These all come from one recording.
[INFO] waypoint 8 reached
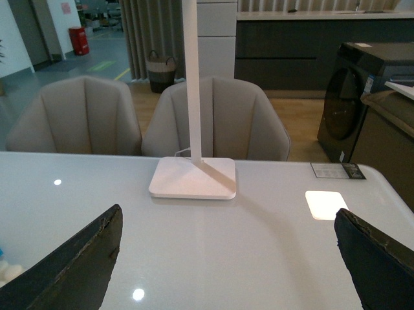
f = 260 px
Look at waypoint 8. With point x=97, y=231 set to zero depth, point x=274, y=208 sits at 53.2 cm.
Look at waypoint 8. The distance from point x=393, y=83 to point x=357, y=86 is 24.5 cm.
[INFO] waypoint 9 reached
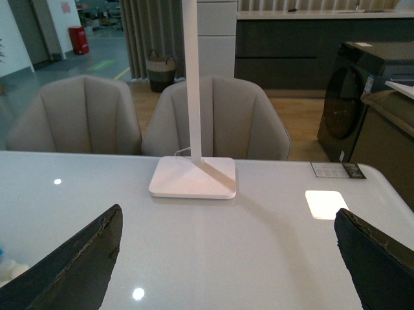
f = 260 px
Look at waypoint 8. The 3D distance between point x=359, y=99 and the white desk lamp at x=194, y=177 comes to 149.9 cm.
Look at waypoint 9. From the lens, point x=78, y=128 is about 97.1 cm away.
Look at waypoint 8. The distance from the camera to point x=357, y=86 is 170.2 cm.
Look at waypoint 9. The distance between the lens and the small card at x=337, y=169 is 73.6 cm.
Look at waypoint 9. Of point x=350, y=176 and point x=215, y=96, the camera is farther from point x=215, y=96.
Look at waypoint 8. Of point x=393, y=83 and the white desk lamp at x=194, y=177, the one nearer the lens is the white desk lamp at x=194, y=177.
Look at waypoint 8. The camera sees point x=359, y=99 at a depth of 167.8 cm.
